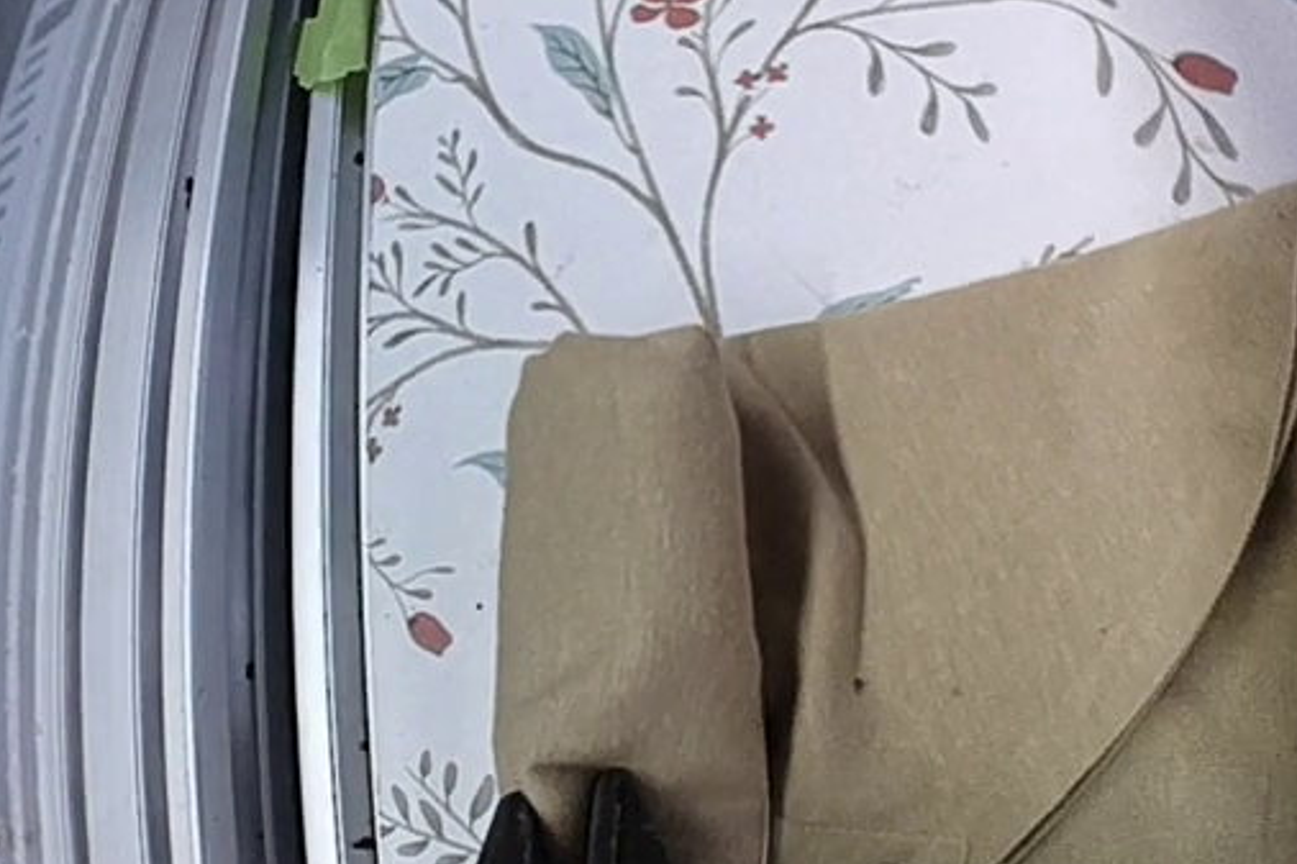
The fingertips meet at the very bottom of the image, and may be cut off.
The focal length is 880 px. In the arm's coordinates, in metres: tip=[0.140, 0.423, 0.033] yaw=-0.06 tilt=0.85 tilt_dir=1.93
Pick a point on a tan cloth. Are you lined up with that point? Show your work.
Tan cloth: pixel (959, 603)
Where the gripper would land if lowered vertically: (574, 825)
Gap right in the image: about 0.045 m
Gap up in the image: about 0.024 m
Image right, in the arm's axes = (cos(yaw), sin(yaw)) = (cos(-0.06), sin(-0.06)) = (0.998, -0.060)
Image up, in the arm's axes = (-sin(yaw), cos(yaw)) = (0.060, 0.998)
Move = gap right * image right + gap up * image up = 0.045 * (0.998, -0.060) + 0.024 * (0.060, 0.998) = (0.046, 0.021) m
Target = tip + move = (0.140, 0.423) + (0.046, 0.021) = (0.186, 0.444) m
Length of the move = sqrt(0.046^2 + 0.021^2) = 0.051 m
Lined up (within 0.02 m)? 0.051 >= 0.02, so no
